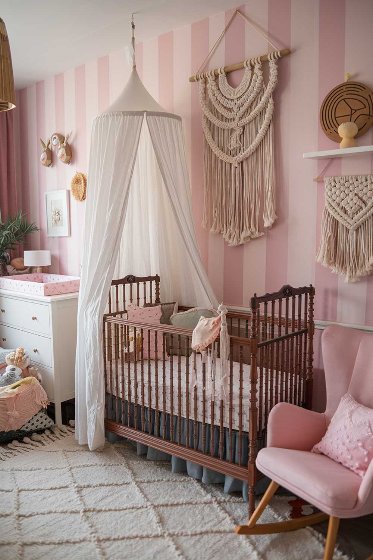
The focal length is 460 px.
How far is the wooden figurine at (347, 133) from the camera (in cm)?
245.3
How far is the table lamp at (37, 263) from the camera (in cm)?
412.1
